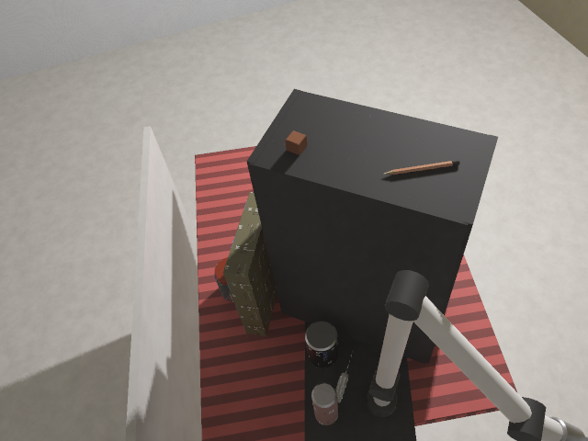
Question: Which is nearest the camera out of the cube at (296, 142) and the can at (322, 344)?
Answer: cube

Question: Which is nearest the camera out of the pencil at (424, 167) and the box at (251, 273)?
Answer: pencil

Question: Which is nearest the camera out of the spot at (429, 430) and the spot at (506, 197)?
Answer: spot at (429, 430)

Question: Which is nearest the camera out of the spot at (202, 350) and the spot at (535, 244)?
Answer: spot at (202, 350)

